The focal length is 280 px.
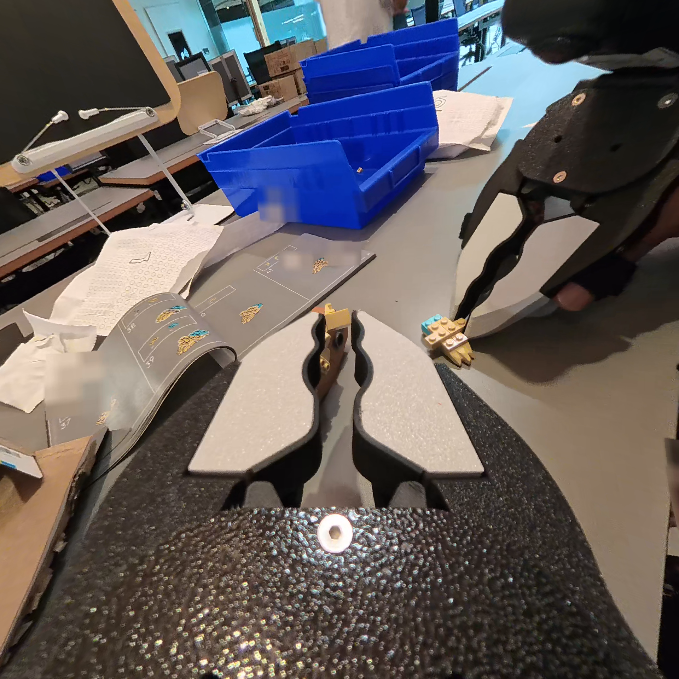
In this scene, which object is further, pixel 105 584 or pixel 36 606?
pixel 36 606

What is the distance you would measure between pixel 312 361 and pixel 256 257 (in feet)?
1.07

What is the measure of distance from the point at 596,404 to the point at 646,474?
0.04 meters

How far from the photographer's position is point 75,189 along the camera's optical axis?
327.8cm

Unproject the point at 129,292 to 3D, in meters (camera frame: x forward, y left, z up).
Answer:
(0.342, 0.252, 0.056)

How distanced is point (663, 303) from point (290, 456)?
0.876 feet

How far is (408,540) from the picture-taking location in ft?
0.16

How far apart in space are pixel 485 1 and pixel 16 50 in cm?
684.9

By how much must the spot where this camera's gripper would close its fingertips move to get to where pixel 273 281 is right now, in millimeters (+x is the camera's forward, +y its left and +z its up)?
(181, 75, 55)

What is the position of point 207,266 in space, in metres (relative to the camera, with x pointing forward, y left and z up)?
(0.397, 0.184, 0.101)

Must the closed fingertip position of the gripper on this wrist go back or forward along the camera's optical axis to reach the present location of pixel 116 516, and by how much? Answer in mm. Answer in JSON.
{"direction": "back", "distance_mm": 88}

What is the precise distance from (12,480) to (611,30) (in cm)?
42.3

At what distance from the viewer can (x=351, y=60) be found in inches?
22.67

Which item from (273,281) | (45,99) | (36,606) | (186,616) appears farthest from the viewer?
(45,99)

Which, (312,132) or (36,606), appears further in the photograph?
(312,132)

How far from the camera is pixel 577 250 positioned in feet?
0.49

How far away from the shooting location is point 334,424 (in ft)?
0.63

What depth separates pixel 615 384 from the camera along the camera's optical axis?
0.543 ft

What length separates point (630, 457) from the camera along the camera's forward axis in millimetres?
140

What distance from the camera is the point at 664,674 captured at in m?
0.10

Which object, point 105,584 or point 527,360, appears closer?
point 105,584

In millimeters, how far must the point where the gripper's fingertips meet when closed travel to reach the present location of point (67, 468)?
237

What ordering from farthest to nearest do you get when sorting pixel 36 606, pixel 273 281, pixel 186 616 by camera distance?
pixel 273 281
pixel 36 606
pixel 186 616

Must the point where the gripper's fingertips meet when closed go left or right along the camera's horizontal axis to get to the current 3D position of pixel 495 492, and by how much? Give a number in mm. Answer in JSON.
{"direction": "right", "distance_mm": 33}

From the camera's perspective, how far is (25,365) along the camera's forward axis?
0.30 metres

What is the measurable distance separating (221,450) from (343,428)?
12.9cm

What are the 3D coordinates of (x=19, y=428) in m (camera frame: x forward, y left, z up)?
(0.264, 0.296, -0.082)
